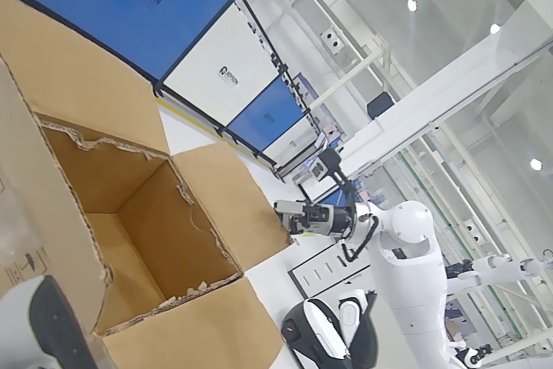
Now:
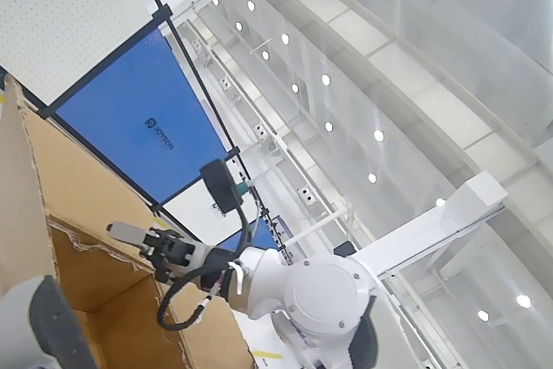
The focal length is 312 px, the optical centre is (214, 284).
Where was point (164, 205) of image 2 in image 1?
[165, 81]
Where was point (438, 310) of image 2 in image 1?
[487, 162]
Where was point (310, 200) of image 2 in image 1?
[337, 46]
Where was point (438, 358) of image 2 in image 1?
[482, 216]
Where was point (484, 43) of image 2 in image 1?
out of view
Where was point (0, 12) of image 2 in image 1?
out of view
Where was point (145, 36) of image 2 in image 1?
out of view
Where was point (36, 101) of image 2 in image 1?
out of view
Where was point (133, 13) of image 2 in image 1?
out of view
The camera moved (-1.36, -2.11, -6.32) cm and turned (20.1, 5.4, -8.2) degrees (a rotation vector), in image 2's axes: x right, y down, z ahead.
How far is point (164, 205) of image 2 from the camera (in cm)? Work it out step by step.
Match in image 1: (165, 81)
Lens distortion: small
Corrected for the turn = (165, 81) rotated by (-20.1, -5.4, 8.2) degrees = (162, 204)
Disparity in x = 162 - 164 = -2 px, too small to triangulate
Depth ≈ 343.1 cm
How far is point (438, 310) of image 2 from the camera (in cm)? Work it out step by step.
Match in image 1: (487, 162)
Lens distortion: too large to triangulate
Depth ≈ 645.9 cm
